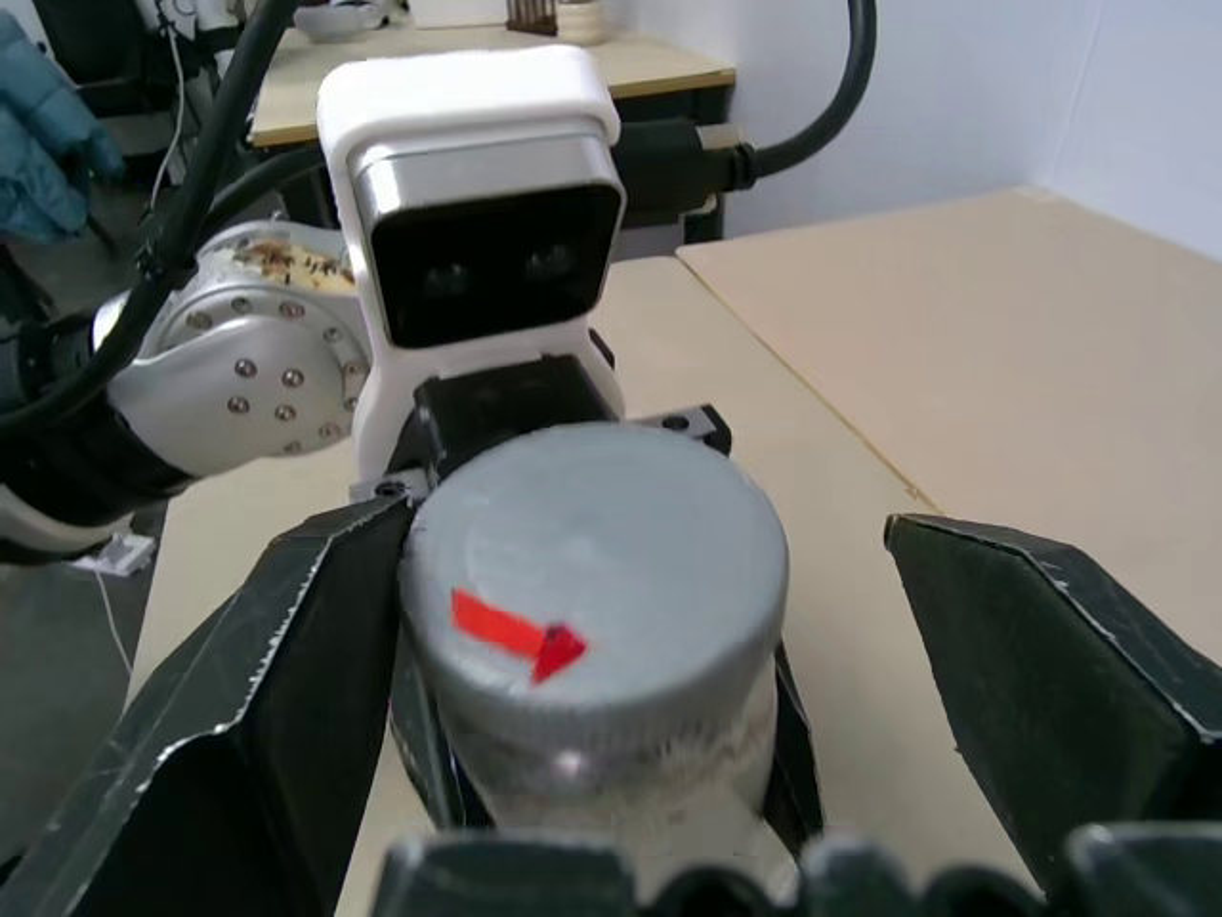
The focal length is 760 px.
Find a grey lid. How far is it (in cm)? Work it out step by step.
Location: (621, 533)
Endpoints: (401, 587), (785, 587)
Size in pixels = 785 - 401 = 384 px
Actual size ≈ 4.6 cm
Depth = focal length · actual size / size in pixels = 760 · 4.6 / 384 = 9.1 cm
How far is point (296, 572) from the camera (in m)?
0.070
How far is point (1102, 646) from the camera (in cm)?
6.4
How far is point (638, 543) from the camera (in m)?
0.092
